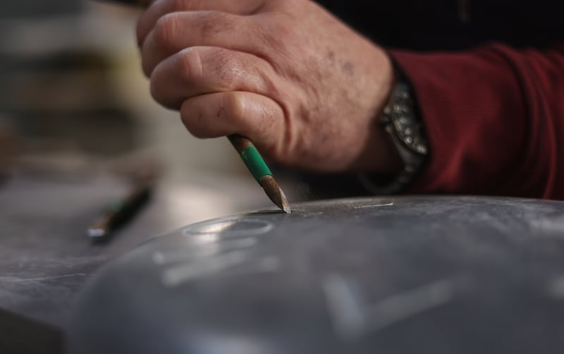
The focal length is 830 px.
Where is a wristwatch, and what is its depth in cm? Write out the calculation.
Position in the image: (401, 137)
Edges: (394, 192), (404, 75)
Span in pixels = sqrt((404 - 394)**2 + (192 - 75)**2) = 117 px
Physical span ~ 6.0 cm
Distance from the camera = focal length * physical span / span in pixels = 830 * 6.0 / 117 = 42.6 cm
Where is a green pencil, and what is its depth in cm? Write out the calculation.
Position in the image: (260, 171)
Edges: (235, 135), (289, 212)
Span in pixels = sqrt((289 - 235)**2 + (212 - 135)**2) = 94 px
Physical span ~ 4.0 cm
Distance from the camera = focal length * physical span / span in pixels = 830 * 4.0 / 94 = 35.3 cm
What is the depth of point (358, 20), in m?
0.560
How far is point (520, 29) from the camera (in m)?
0.502
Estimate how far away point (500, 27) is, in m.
0.506
